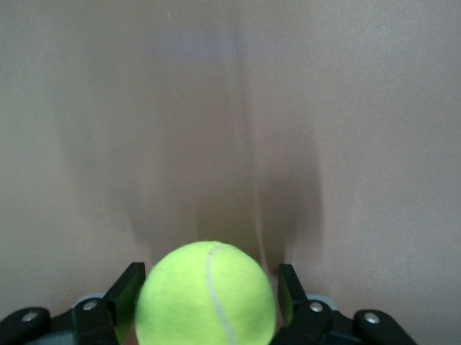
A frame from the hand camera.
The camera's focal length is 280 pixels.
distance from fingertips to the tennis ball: 4.8 cm
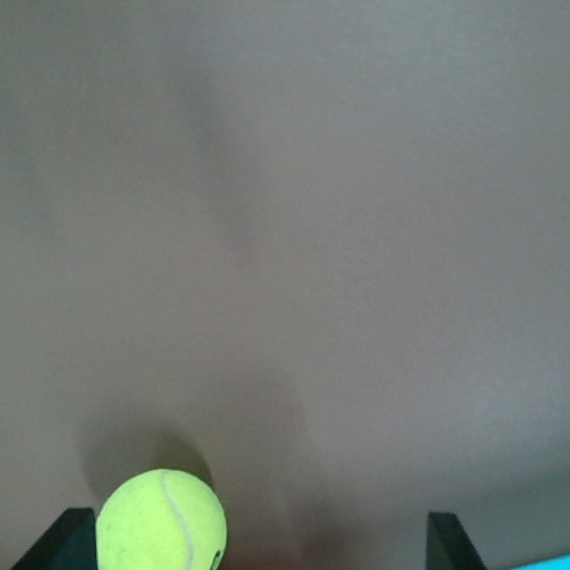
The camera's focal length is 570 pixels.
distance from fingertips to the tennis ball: 11.2 cm
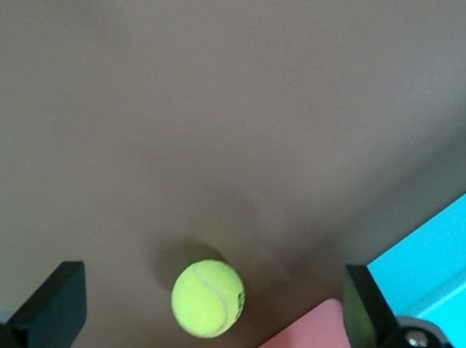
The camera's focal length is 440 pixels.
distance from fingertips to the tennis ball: 23.3 cm
